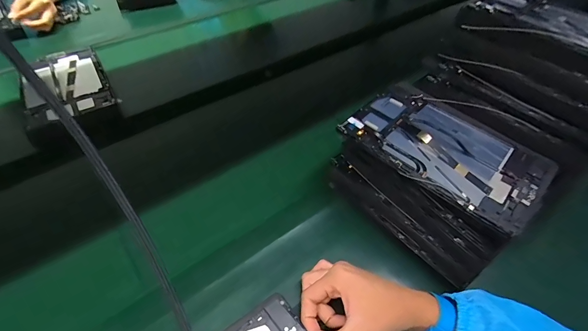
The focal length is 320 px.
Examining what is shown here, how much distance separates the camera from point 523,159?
1.383ft

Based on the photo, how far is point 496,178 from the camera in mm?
394

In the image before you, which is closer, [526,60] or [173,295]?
[173,295]

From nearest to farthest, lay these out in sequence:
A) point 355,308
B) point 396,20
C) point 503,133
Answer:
point 355,308 → point 503,133 → point 396,20

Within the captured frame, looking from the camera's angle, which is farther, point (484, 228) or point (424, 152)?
point (424, 152)

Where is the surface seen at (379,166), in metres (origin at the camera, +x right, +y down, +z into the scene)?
(0.116, 0.001, 0.436)

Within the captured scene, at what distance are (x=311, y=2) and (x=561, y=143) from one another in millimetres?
1024

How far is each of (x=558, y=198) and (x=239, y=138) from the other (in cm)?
60.4

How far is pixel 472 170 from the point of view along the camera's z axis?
1.317 ft

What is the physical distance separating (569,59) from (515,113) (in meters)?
0.085

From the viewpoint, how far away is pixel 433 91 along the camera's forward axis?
497 mm

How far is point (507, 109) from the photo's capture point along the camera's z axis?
442mm

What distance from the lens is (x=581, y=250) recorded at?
53.7 centimetres

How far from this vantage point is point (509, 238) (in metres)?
0.345

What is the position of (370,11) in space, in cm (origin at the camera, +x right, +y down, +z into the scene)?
(29.2, -58.9, 121.7)

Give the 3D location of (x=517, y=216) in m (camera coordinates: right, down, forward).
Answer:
(0.252, 0.058, 0.358)

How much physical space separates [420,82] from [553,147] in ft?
0.647

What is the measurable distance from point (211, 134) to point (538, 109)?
0.604m

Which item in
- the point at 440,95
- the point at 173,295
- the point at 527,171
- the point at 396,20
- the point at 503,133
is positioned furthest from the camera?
the point at 396,20

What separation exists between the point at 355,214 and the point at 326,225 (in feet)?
0.167

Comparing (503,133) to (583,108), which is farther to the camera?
(503,133)

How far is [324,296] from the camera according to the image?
1.207ft

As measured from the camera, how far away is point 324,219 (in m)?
0.494
